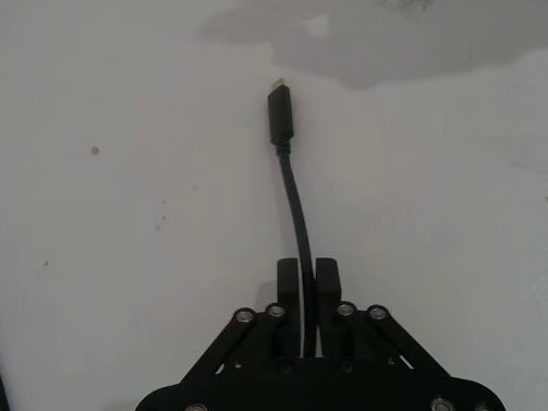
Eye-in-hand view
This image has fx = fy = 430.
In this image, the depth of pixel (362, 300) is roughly 6.8 inches.
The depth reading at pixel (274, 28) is 9.5 inches.
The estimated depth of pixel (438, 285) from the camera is 6.5 inches.
